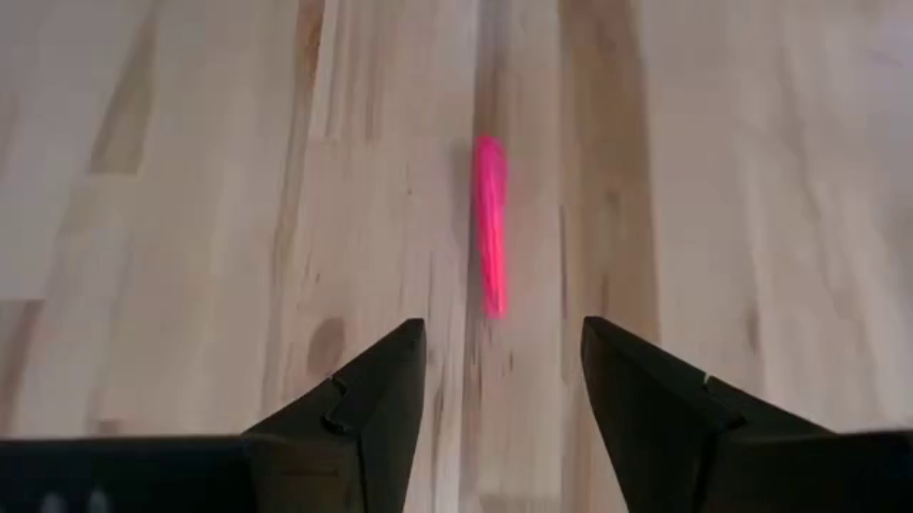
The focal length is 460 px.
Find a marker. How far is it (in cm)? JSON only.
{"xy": [488, 225], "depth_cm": 21.6}
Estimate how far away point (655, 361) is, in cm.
8.0
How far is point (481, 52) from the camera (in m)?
0.25
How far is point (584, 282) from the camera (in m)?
0.21
